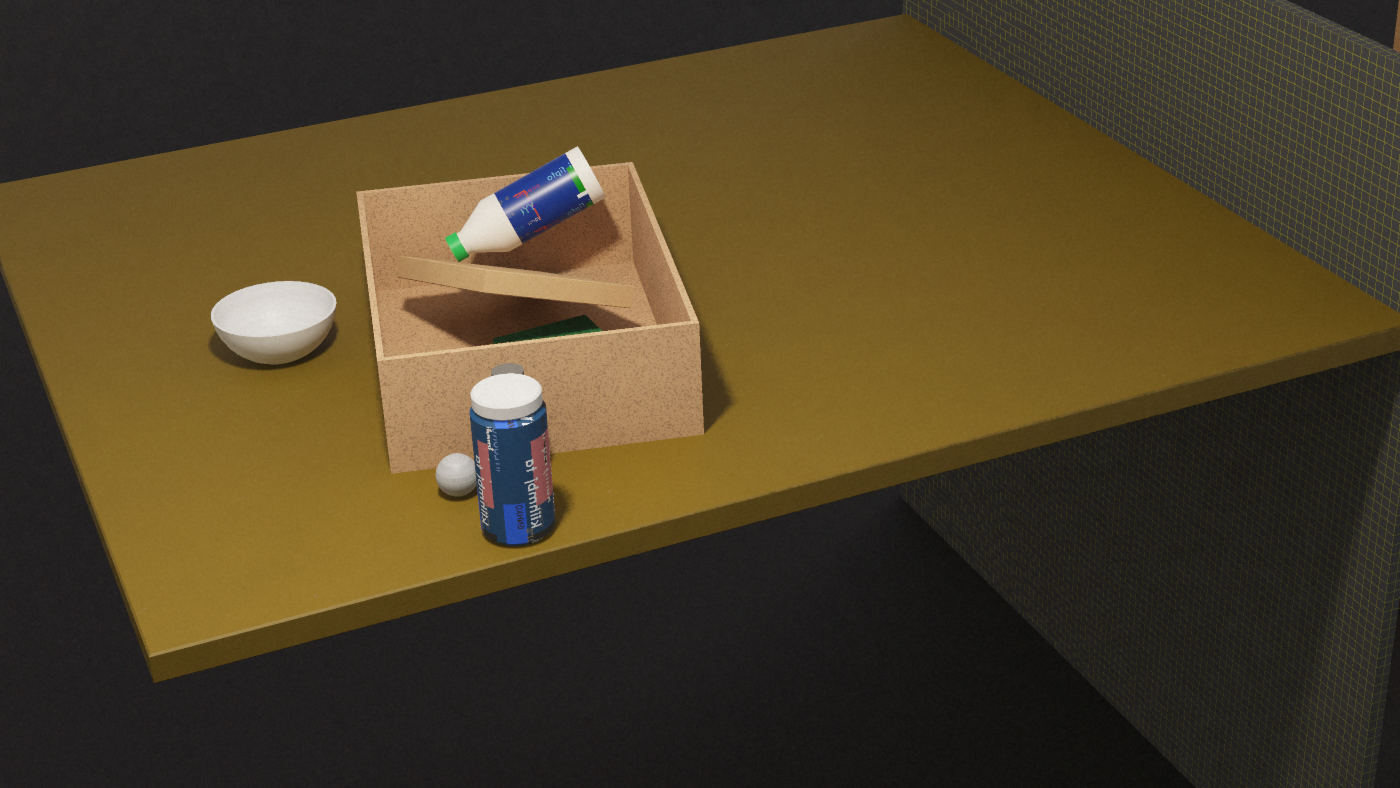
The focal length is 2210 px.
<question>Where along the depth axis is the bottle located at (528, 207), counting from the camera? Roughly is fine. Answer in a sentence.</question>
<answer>The bottle located at (528, 207) is at a depth of 2.3 m.</answer>
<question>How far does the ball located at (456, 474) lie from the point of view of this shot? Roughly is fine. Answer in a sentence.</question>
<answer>The photo places the ball located at (456, 474) at a depth of 2.0 m.</answer>
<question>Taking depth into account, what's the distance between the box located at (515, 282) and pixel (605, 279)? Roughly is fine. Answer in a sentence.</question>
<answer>The direct distance between the box located at (515, 282) and pixel (605, 279) works out to 0.3 m.</answer>
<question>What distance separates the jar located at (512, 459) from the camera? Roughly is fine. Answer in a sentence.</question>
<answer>The photo places the jar located at (512, 459) at a depth of 1.9 m.</answer>
